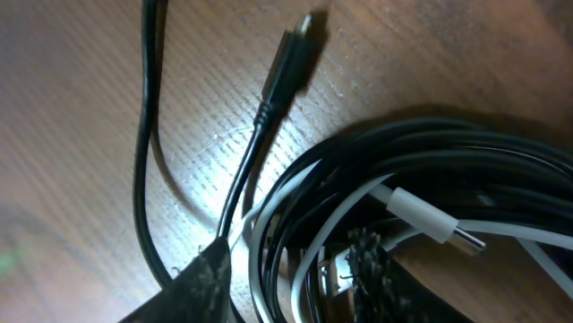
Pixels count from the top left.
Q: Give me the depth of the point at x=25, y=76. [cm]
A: About 13.5 centimetres
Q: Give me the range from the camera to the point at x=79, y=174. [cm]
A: About 14.0 centimetres
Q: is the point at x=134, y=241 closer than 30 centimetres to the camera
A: Yep
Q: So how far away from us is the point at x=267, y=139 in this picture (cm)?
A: About 10.3 centimetres
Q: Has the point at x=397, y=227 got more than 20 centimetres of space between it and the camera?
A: Nope
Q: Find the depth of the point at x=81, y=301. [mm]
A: About 168 millimetres
